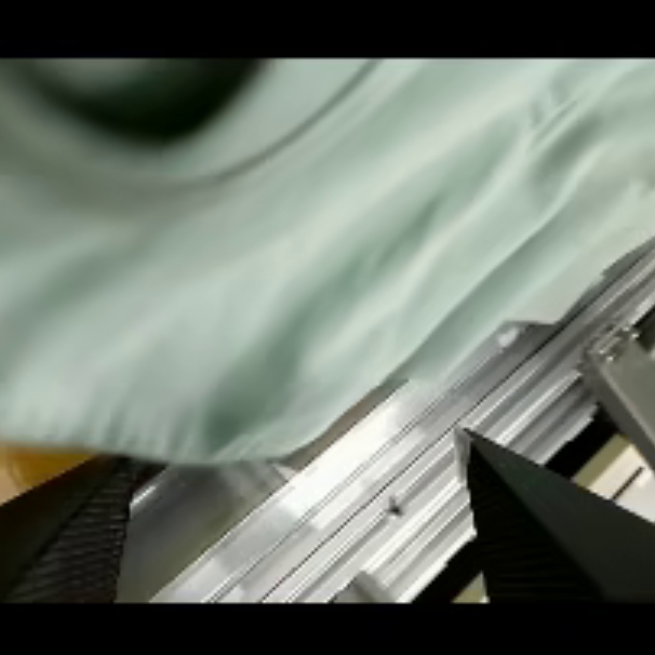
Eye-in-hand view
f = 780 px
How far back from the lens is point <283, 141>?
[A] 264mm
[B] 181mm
B
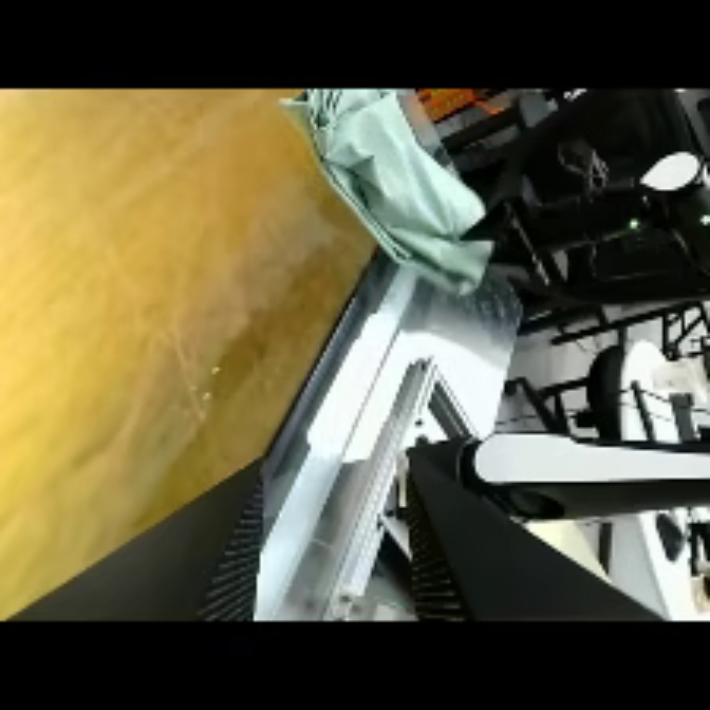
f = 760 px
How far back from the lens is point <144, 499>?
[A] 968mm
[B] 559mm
B
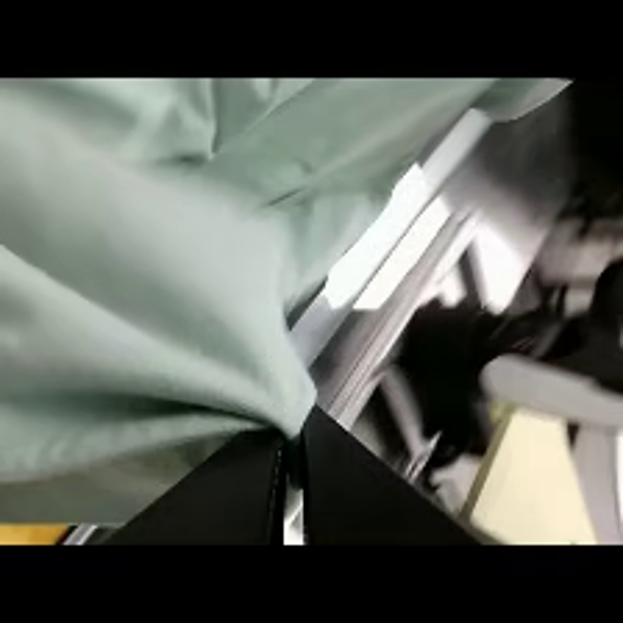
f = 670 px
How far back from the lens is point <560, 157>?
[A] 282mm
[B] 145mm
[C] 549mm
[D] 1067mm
D
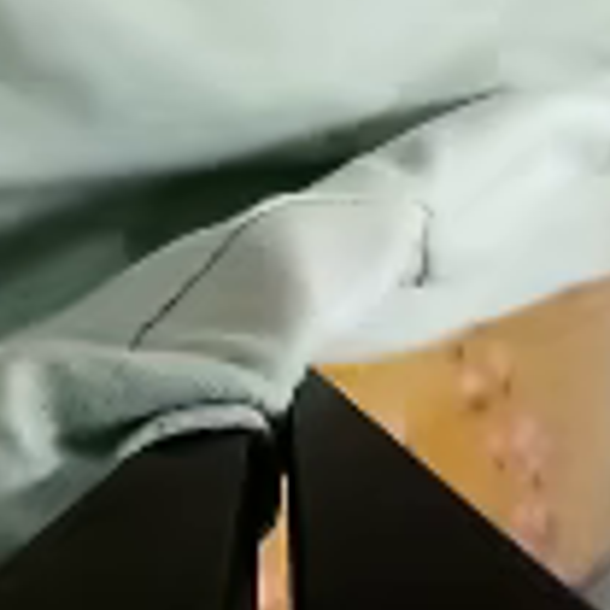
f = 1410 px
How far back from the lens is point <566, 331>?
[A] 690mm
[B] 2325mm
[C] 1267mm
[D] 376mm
A
